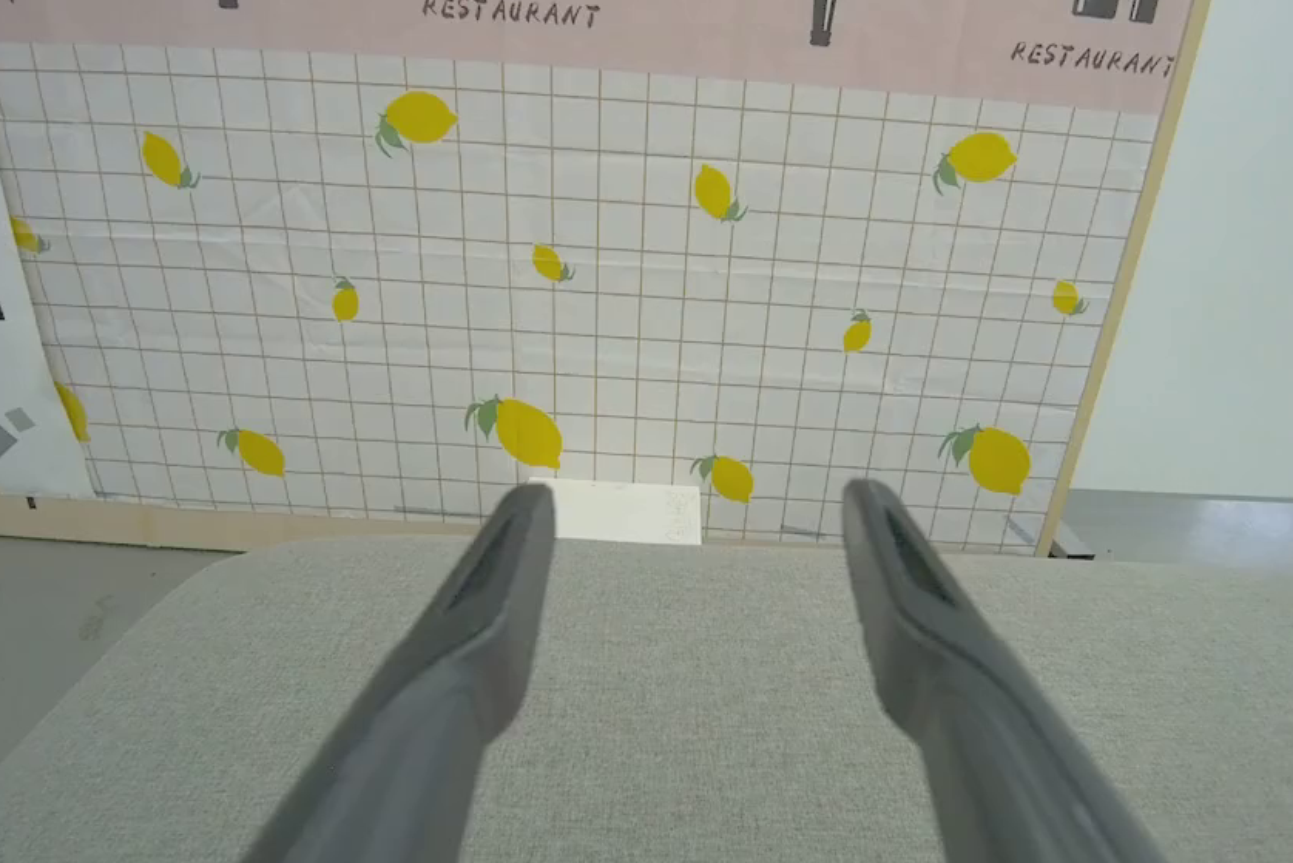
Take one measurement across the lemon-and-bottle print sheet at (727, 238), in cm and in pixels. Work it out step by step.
Real size ≈ 124.8 cm
Edges: (16, 238), (1125, 238)
Size in the image = 1125 - 16 = 1109 px
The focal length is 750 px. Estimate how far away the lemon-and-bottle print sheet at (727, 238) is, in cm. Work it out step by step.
Distance = focal length · real size / size in the image = 750 · 124.8 / 1109 = 84.4 cm
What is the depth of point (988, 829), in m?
0.067
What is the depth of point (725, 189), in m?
0.812
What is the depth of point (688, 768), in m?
0.285
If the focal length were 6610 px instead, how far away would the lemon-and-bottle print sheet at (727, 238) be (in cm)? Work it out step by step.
Distance = focal length · real size / size in the image = 6610 · 124.8 / 1109 = 743.8 cm
